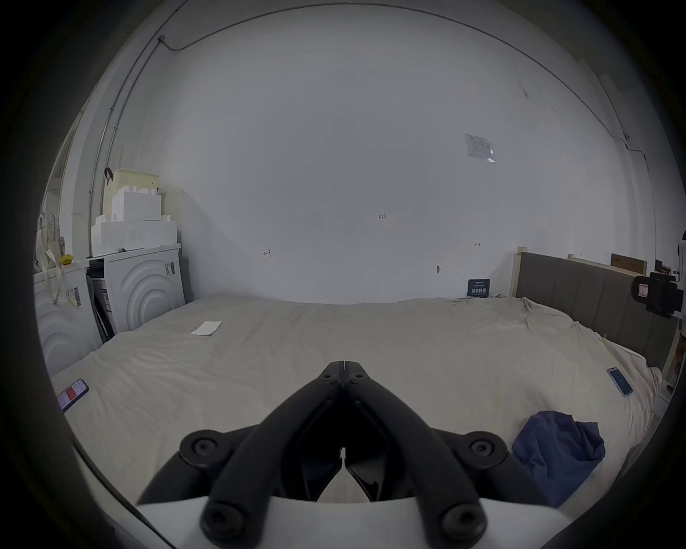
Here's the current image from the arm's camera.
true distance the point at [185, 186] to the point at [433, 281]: 1738mm
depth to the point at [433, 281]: 1094mm
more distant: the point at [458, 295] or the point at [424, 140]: the point at [458, 295]
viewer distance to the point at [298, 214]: 1053mm
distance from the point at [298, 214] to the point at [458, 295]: 1054mm
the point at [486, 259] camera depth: 1059mm
